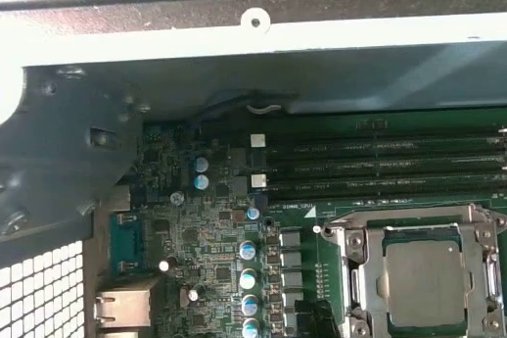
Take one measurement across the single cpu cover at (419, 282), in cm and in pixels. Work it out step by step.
Actual span ≈ 8.5 cm
Edges: (337, 288), (501, 278)
Apparent span = √((501 - 337)² + (288 - 278)²) = 164 px
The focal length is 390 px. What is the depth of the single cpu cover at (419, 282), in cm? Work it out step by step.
Depth = focal length · actual span / apparent span = 390 · 8.5 / 164 = 20.2 cm
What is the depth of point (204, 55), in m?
0.068
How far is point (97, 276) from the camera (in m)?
0.185
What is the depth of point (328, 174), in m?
0.212
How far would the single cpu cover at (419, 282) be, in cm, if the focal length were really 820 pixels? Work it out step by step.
Depth = focal length · actual span / apparent span = 820 · 8.5 / 164 = 42.5 cm
